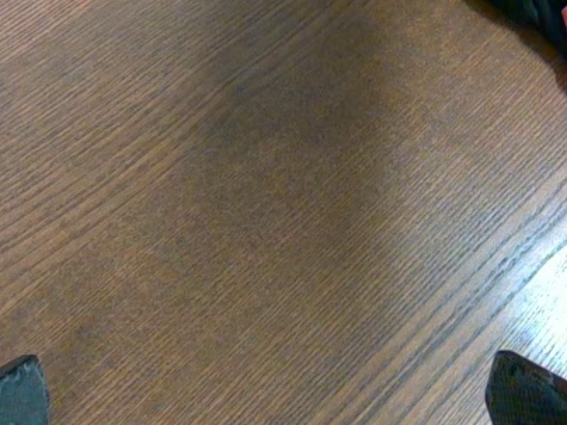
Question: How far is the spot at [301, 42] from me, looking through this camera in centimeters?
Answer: 25.8

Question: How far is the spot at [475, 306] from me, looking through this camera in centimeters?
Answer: 22.0

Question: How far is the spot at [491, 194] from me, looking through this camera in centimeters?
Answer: 24.0

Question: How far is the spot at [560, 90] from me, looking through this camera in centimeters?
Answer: 26.4

